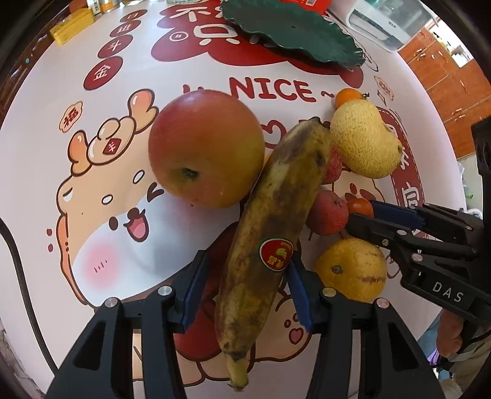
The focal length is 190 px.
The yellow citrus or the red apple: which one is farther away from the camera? the yellow citrus
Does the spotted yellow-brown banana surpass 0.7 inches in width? yes
